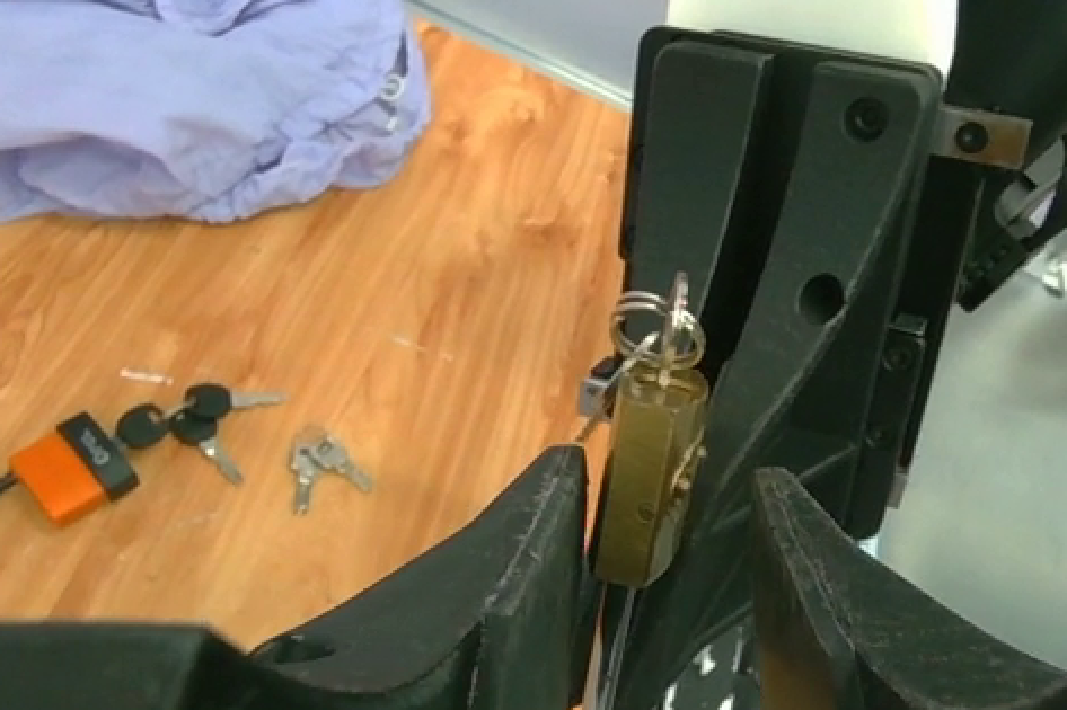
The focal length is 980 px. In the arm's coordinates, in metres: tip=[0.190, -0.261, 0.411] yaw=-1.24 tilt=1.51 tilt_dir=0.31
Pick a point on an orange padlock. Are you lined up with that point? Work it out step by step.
Orange padlock: at (71, 469)
Spot straight below the gripper: (664, 478)
Gap right in the picture ≈ -0.181 m
Gap up in the picture ≈ 0.158 m
Picture right, in the arm's axes = (cos(yaw), sin(yaw)) = (cos(-1.24), sin(-1.24)) = (0.325, -0.946)
Picture up, in the arm's axes = (-sin(yaw), cos(yaw)) = (0.946, 0.325)
Move = gap right × picture right + gap up × picture up = -0.181 × (0.325, -0.946) + 0.158 × (0.946, 0.325) = (0.091, 0.223) m
New position = tip + move = (0.190, -0.261) + (0.091, 0.223) = (0.281, -0.038) m
Length of the move = √(0.091² + 0.223²) = 0.241 m
Lined up (within 0.02 m)? 0.241 ≥ 0.02, so no
